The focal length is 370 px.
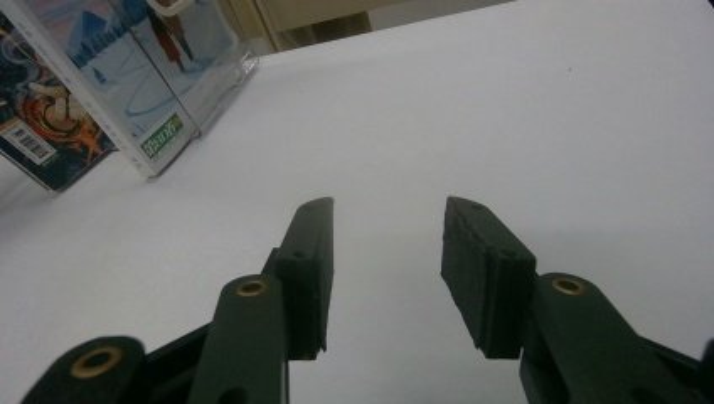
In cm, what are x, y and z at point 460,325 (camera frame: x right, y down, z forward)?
(4.3, 5.1, 15.1)

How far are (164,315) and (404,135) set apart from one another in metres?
0.183

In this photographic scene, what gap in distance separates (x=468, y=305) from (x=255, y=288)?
4.8cm

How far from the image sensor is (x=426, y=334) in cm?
15.2

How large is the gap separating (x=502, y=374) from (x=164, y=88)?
1.043 ft

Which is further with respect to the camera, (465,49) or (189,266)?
(465,49)

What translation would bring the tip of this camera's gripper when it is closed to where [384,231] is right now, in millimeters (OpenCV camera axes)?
(6, 9, 85)

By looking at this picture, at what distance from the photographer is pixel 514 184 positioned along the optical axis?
0.193 metres

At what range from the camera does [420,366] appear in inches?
5.68

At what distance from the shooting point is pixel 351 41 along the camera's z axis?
39.5 cm

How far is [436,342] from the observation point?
0.149 m

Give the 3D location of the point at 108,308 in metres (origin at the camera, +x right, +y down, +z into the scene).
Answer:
(-0.148, 0.064, 0.218)

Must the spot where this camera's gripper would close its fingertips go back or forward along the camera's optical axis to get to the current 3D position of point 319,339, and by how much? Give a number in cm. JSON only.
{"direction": "back", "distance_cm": 3.5}

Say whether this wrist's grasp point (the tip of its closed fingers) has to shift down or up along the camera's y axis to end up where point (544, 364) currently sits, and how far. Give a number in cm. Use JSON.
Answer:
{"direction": "down", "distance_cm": 2.3}

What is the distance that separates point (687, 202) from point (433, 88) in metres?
0.173

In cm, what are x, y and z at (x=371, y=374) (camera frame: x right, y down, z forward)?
(0.6, 7.0, 14.8)

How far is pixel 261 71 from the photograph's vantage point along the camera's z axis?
1.333 feet

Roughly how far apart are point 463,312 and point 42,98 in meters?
0.412

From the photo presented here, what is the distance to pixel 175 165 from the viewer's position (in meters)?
0.316

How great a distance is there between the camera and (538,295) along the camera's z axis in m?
0.068

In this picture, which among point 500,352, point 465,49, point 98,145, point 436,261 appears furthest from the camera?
point 98,145

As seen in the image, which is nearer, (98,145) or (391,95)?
(391,95)

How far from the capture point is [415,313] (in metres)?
0.160

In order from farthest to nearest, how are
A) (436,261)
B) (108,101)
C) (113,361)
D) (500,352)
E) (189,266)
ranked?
(108,101), (189,266), (436,261), (500,352), (113,361)

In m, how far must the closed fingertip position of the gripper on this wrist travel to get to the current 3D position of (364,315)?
0.070

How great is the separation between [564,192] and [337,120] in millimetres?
170

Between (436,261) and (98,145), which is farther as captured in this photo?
(98,145)
